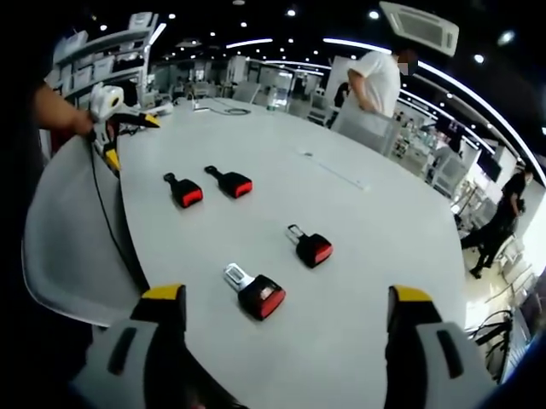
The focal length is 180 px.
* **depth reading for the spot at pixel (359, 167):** 27.0 in.
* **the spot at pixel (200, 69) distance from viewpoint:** 168.8 in.
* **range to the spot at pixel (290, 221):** 14.2 in.
